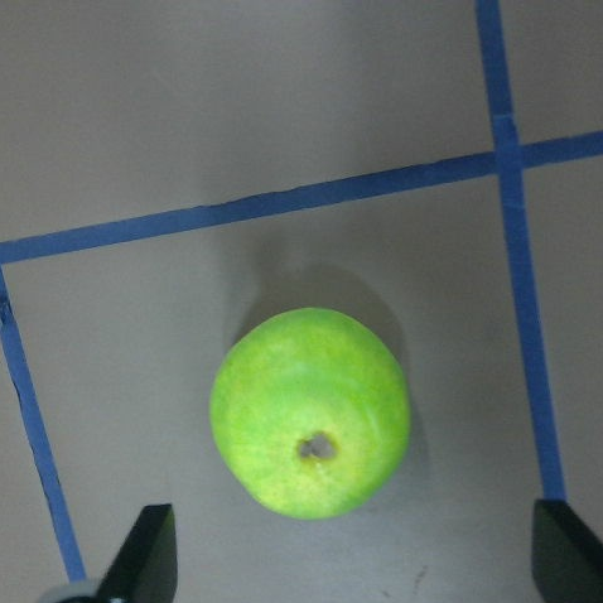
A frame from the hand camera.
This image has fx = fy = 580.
How wide is the apple seen at (310, 413) where the fingers would close on it?
[A] 39.4 centimeters
[B] 22.6 centimeters
[C] 7.5 centimeters
[D] 13.0 centimeters
C
